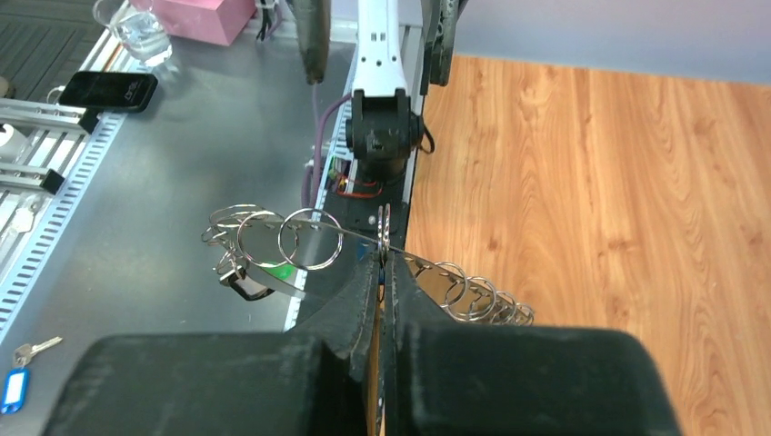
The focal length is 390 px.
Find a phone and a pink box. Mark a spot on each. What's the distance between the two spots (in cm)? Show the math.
Phone: at (105, 91), depth ≈ 62.6 cm
Pink box: at (202, 20), depth ≈ 64.7 cm
Offset in the image plane ≈ 19.3 cm
Depth offset = 64.7 - 62.6 = 2.1 cm
Distance = √(offset in the image plane² + depth offset²) = √(19.3² + 2.1²) = 19.4 cm
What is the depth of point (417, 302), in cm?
9.5
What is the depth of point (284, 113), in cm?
61.9
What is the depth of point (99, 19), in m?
0.61
